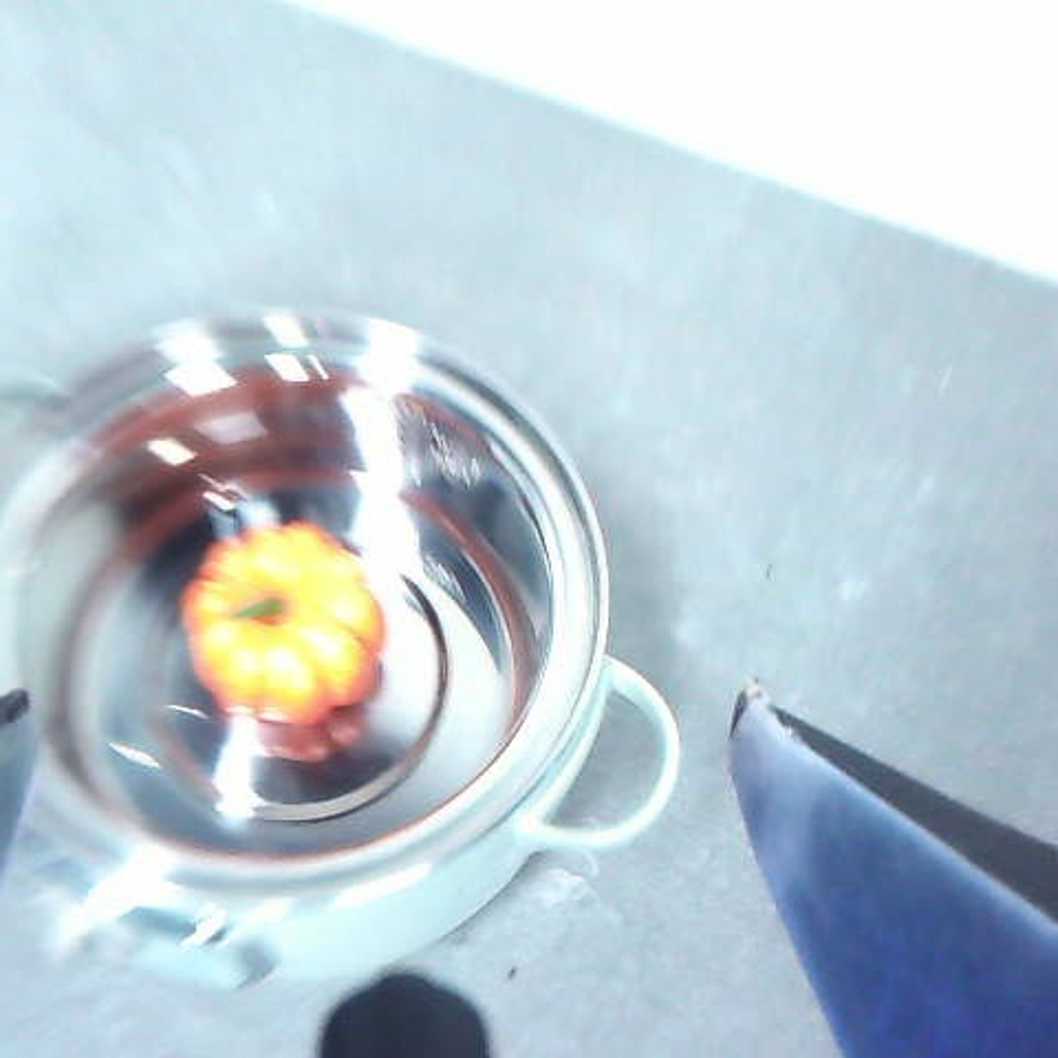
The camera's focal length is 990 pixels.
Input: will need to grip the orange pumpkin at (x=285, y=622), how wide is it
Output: 0.073 metres
